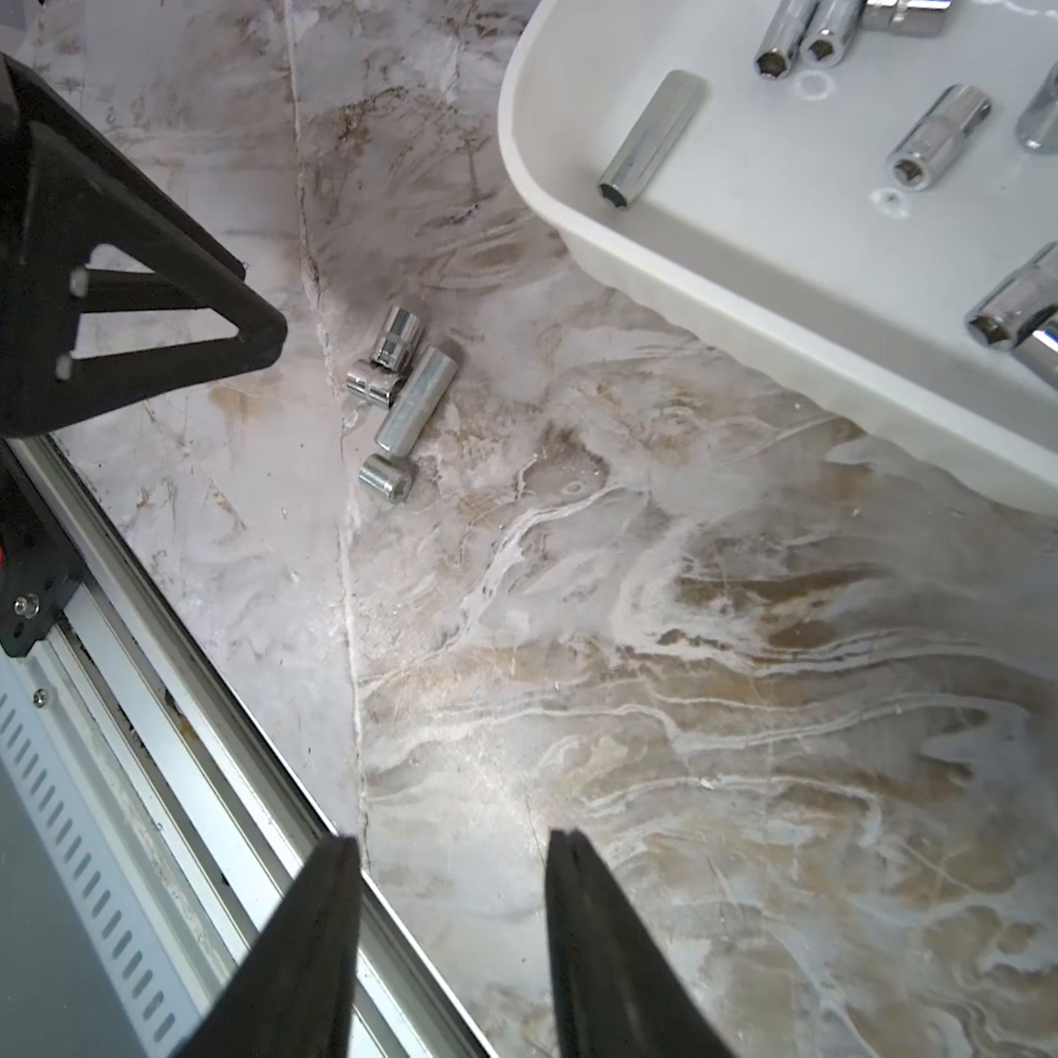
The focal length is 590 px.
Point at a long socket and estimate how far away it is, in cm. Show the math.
Location: (423, 391)
Edge pixels: (387, 453), (445, 353)
Size in pixels = sqrt((445 - 387)^2 + (453 - 353)^2) = 116 px
Real size: about 4.9 cm
Distance from the camera = focal length * real size / size in pixels = 590 * 4.9 / 116 = 24.9 cm
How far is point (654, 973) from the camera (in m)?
0.065
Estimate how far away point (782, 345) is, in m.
0.163
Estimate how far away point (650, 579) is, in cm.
23.2
